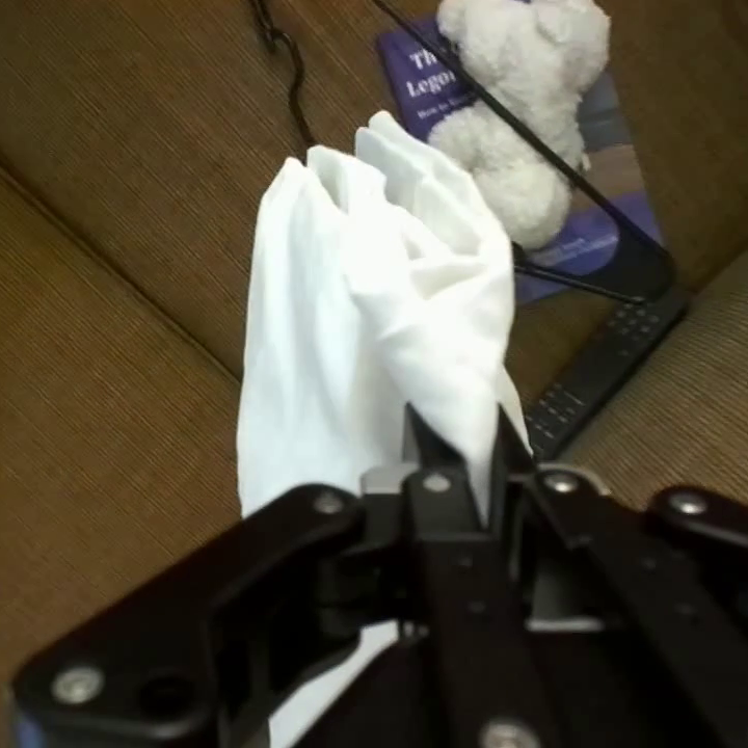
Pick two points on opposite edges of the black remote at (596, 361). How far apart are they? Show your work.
Physical span: about 4.1 cm
Opposite edges: (582, 349), (621, 384)
Apparent span = sqrt((621 - 582)^2 + (384 - 349)^2) = 52 px
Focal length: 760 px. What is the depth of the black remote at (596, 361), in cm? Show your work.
Distance = focal length * physical span / apparent span = 760 * 4.1 / 52 = 59.9 cm
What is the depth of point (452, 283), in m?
0.162
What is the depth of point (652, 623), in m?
0.087
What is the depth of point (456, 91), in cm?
57.6
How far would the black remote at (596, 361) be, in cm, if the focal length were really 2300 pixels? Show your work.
Distance = focal length * physical span / apparent span = 2300 * 4.1 / 52 = 181.3 cm
